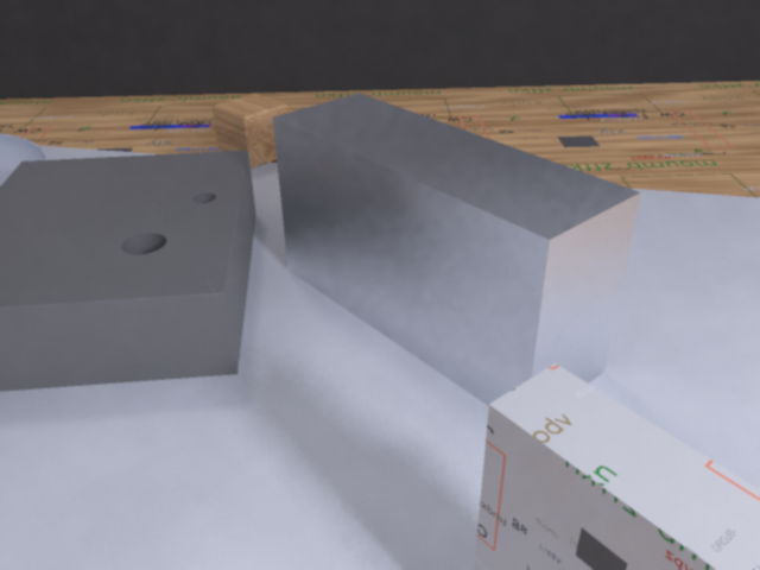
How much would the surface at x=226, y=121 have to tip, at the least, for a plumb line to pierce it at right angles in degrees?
90
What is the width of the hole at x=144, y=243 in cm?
1.8
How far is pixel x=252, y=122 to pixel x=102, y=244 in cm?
17.4
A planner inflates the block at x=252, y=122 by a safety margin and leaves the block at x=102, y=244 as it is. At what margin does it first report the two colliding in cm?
6.4
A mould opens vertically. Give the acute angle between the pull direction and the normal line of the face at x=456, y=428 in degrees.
0
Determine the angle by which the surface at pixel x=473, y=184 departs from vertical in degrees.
90
